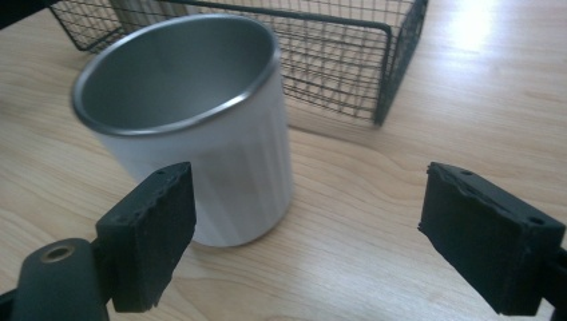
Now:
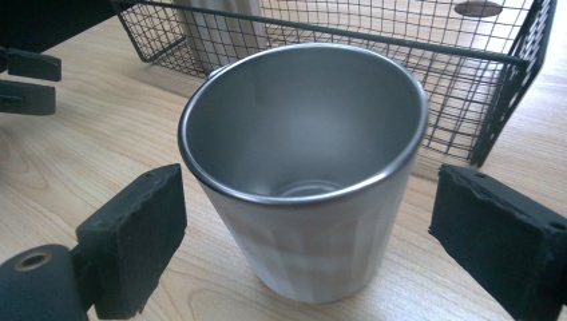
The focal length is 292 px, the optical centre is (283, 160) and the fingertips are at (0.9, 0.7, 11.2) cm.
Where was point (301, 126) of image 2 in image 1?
[199, 91]
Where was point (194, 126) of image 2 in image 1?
[94, 91]
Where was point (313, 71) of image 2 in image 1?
[208, 40]
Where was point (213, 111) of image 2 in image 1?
[117, 78]
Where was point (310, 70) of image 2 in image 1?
[206, 39]
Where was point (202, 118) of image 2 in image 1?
[104, 84]
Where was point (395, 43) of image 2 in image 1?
[291, 16]
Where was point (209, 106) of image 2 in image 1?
[111, 73]
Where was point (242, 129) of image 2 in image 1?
[153, 96]
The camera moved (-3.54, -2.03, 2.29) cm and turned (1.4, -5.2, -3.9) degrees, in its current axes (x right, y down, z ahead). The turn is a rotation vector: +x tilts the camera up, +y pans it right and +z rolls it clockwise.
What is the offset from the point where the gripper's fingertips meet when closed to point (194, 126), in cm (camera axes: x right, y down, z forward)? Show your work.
Same point in image 1: (94, 91)
Lens distortion: small
Without the rotation = (94, 91) rotated by (-1.4, 5.2, 3.9) degrees = (135, 91)
Shift in x = 135 − 194 = -59 px
Pixels from centre = 135 − 283 = -148 px
Depth = (focal length × move right − pixels from centre × move ahead) ÷ shift = (292 × (-3.54) − (-148) × 2.29) ÷ (-59) = (-1033.68 − (-338.92)) ÷ (-59) = -694.76 ÷ (-59) = 11.8 cm
Right of the camera = (x − centre x) × depth ÷ focal length = (194 − 283) × 11.8 ÷ 292 = -3.6 cm
Down from the camera = (y − centre y) × depth ÷ focal length = (126 − 160) × 11.8 ÷ 292 = -1.4 cm
Offset = (right, down, depth) − fingertips = (-3.6, -1.4, 11.8) − (0.9, 0.7, 11.2) = (-4.5, -2.1, 0.6) cm
Is that point where the fingertips would close? maybe
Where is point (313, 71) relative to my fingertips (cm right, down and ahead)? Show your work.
Same point in image 1: (208, 40)
Lens distortion: small
Without the rotation = (208, 40) rotated by (-1.4, 5.2, 3.9) degrees = (244, 46)
Shift in x = 244 − 313 = -69 px
Pixels from centre = 244 − 283 = -39 px
Depth = (focal length × move right − pixels from centre × move ahead) ÷ shift = (292 × (-3.54) − (-39) × 2.29) ÷ (-69) = (-1033.68 − (-89.31)) ÷ (-69) = -944.37 ÷ (-69) = 13.7 cm
Right of the camera = (x − centre x) × depth ÷ focal length = (313 − 283) × 13.7 ÷ 292 = 1.4 cm
Down from the camera = (y − centre y) × depth ÷ focal length = (71 − 160) × 13.7 ÷ 292 = -4.2 cm
Offset = (right, down, depth) − fingertips = (1.4, -4.2, 13.7) − (0.9, 0.7, 11.2) = (0.5, -4.9, 2.5) cm
Is that point where the fingertips would close? no
